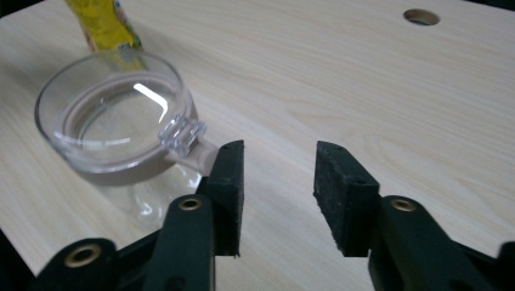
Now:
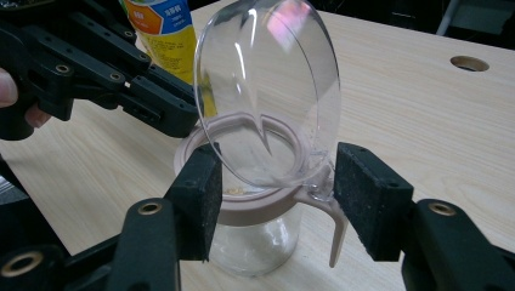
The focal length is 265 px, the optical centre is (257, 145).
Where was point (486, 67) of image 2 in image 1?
[437, 20]
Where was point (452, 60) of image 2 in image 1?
[406, 13]
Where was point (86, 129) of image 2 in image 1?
[18, 95]
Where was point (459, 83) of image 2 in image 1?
[406, 38]
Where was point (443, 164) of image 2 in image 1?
[369, 121]
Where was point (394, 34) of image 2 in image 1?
out of view
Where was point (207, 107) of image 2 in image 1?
moved
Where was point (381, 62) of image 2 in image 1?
[333, 17]
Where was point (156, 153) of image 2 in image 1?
hidden
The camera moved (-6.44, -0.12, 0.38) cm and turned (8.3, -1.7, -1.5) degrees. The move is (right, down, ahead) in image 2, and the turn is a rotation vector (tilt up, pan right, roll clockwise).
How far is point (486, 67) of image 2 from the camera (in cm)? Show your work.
Match in image 1: (437, 20)
Lens distortion: small
Without the rotation = (437, 20) rotated by (-8.3, 1.7, 1.5) degrees = (441, 67)
Shift in x = 441 - 486 = -45 px
Pixels from centre = 441 - 257 = 184 px
Depth = (focal length · move right - pixels from centre · move ahead) / shift = (265 · (-6.44) - 184 · 0.38) / (-45) = (-1706.6 - 69.92) / (-45) = -1776.52 / (-45) = 39.5 cm
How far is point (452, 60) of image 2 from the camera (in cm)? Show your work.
Match in image 1: (406, 13)
Lens distortion: small
Without the rotation = (406, 13) rotated by (-8.3, 1.7, 1.5) degrees = (410, 60)
Shift in x = 410 - 452 = -42 px
Pixels from centre = 410 - 257 = 153 px
Depth = (focal length · move right - pixels from centre · move ahead) / shift = (265 · (-6.44) - 153 · 0.38) / (-42) = (-1706.6 - 58.14) / (-42) = -1764.74 / (-42) = 42.0 cm
